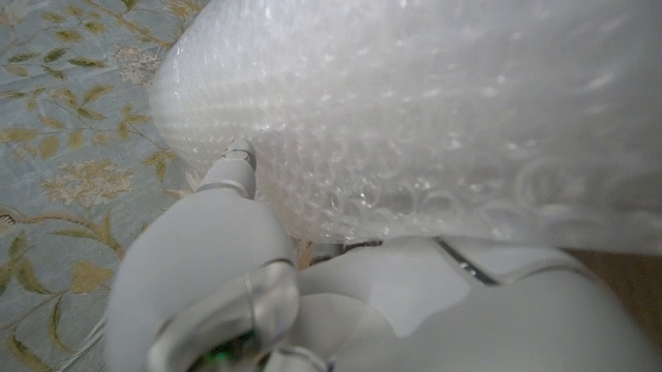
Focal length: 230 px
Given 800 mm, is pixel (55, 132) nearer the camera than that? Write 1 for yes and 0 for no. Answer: 1
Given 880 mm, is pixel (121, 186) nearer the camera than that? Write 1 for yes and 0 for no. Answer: 1
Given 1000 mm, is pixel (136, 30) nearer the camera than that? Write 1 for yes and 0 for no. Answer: 1
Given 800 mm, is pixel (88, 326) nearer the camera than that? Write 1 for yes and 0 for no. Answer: 1
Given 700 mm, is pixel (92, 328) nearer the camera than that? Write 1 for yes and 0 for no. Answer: 1
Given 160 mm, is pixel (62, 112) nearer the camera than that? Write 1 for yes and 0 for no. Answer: 0
